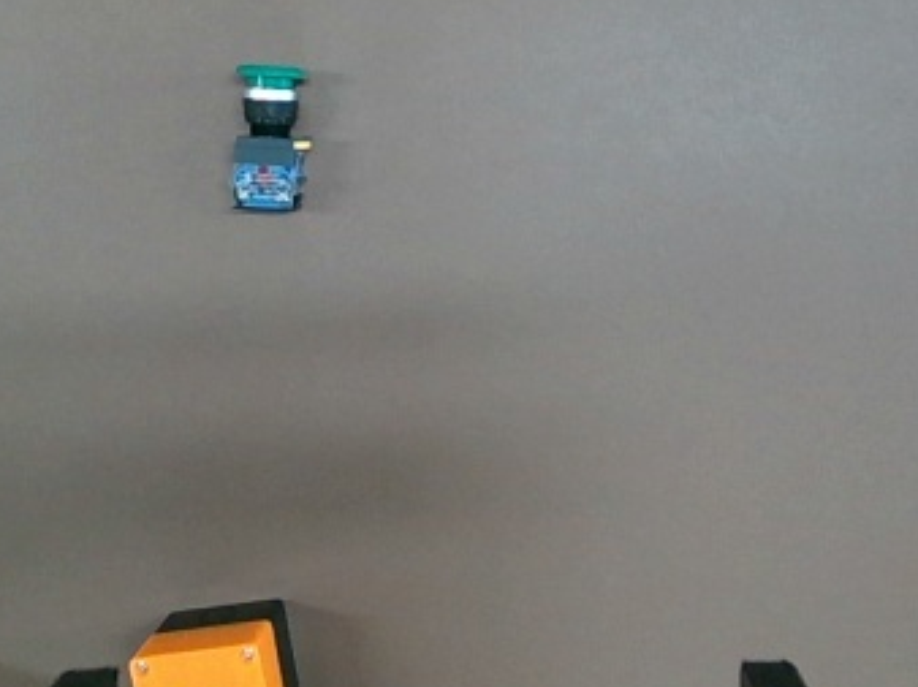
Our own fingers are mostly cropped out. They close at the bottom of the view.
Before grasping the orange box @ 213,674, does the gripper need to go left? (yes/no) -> yes
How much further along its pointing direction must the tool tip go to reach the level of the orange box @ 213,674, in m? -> around 0.382m
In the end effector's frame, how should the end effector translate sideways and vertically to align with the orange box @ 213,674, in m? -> left by 0.141m, then down by 0.189m
